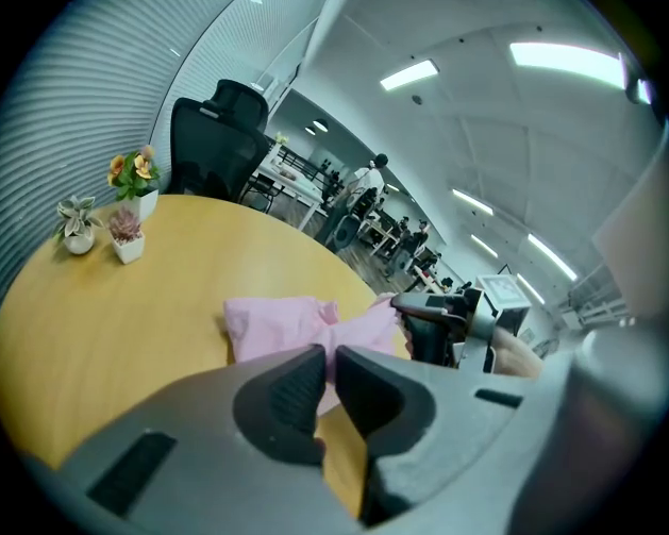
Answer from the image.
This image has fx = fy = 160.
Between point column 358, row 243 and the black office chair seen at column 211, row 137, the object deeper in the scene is point column 358, row 243.
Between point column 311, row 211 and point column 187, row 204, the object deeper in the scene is point column 311, row 211.
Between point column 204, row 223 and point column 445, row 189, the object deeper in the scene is point column 445, row 189.
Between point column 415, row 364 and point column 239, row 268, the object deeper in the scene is point column 239, row 268.
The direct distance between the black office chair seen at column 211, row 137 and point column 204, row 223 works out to 435mm.
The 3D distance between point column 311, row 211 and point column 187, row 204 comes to 1427mm.
